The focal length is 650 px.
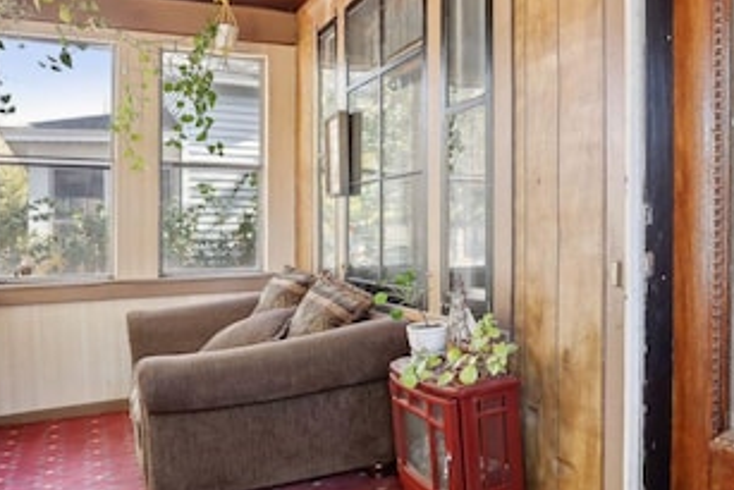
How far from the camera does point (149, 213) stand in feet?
15.4

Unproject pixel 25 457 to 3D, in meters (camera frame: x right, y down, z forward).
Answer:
(-1.80, 1.13, 3.67)

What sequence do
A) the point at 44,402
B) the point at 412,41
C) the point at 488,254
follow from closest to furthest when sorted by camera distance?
the point at 488,254, the point at 412,41, the point at 44,402

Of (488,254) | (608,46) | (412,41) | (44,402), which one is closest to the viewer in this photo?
(608,46)

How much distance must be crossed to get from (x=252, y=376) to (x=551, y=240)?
135 cm

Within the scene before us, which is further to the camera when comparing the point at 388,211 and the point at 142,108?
the point at 142,108

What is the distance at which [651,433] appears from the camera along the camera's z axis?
185cm

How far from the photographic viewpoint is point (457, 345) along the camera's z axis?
2.34m

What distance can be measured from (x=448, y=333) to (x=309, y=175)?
2630 mm

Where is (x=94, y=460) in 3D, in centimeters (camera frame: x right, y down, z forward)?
(-142, 113, 359)

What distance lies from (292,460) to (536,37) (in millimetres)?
2016

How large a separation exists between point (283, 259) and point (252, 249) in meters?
0.25

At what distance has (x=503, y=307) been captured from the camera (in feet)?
8.21

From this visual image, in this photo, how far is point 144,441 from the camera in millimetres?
2825

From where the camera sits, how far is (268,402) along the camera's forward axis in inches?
112

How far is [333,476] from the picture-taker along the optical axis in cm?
313

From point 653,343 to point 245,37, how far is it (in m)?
3.95

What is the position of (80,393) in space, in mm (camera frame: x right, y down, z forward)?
(-1867, 976, 4494)

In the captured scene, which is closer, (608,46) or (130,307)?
(608,46)

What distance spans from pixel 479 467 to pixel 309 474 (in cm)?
102

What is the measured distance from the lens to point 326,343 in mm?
2871

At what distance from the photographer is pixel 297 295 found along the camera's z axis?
3775mm

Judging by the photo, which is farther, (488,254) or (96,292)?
(96,292)
